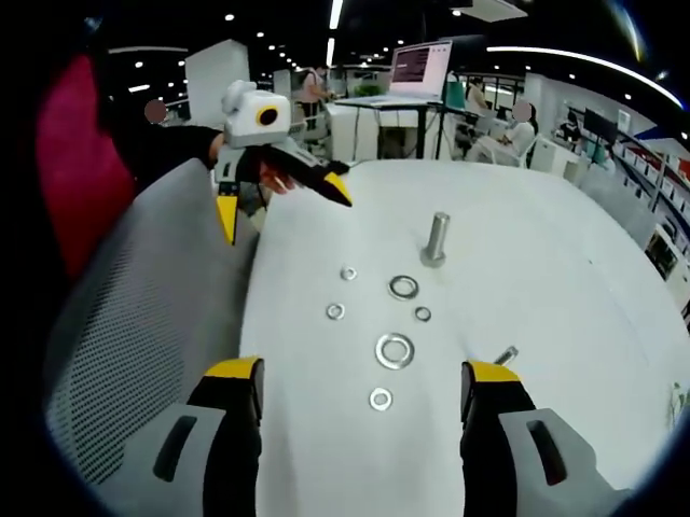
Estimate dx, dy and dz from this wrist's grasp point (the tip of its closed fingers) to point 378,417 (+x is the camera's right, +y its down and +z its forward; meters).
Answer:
(0.016, 0.061, 0.026)

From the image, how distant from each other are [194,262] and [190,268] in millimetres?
11

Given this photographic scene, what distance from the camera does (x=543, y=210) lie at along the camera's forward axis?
0.403 metres

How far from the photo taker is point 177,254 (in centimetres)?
18.9

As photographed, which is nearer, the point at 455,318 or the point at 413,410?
the point at 413,410

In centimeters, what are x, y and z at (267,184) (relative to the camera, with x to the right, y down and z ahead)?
(-12.0, -11.1, 29.3)

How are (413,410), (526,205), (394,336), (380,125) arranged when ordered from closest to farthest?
(413,410), (394,336), (526,205), (380,125)

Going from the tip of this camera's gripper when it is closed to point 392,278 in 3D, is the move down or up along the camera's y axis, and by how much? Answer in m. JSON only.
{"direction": "up", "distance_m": 0.045}

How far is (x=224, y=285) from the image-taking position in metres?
0.252

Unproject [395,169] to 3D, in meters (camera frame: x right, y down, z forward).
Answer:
(0.103, -0.232, 0.526)

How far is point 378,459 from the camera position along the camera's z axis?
0.125m

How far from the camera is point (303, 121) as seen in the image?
246.5 centimetres

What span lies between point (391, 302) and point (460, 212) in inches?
9.53

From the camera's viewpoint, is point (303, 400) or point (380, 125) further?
point (380, 125)

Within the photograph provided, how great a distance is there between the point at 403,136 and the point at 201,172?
226.4 centimetres

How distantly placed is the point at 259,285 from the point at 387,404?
194 mm

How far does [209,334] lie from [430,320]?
0.775 feet

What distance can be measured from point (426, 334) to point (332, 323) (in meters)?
0.092

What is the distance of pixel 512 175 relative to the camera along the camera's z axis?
0.566 metres

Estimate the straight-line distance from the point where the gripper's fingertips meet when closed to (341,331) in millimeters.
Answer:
90

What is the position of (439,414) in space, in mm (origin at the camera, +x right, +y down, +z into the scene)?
(70, 123, 148)

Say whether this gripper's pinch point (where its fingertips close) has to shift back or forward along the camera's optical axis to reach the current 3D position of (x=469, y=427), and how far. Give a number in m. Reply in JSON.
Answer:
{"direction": "back", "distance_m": 0.070}

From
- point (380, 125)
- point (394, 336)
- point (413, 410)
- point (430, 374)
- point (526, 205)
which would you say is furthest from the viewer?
point (380, 125)

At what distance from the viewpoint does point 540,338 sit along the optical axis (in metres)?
0.184

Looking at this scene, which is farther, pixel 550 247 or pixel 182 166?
pixel 550 247

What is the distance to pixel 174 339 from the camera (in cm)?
15.5

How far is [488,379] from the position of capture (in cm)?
6.8
